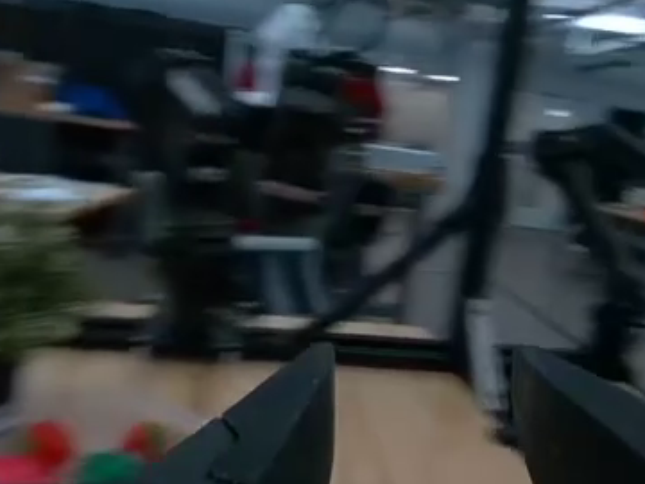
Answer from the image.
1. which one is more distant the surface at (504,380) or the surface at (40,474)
The surface at (504,380).
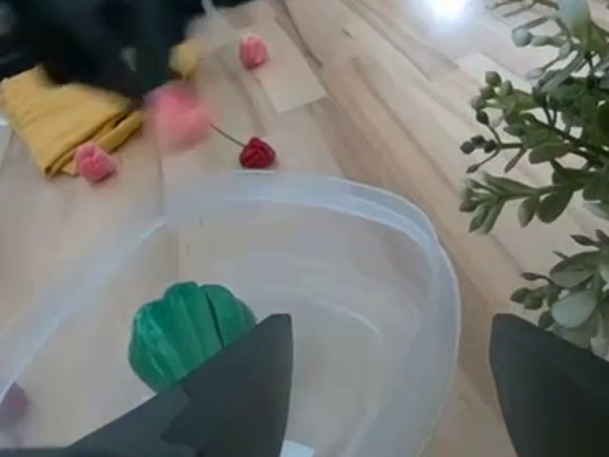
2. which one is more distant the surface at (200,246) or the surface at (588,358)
The surface at (200,246).
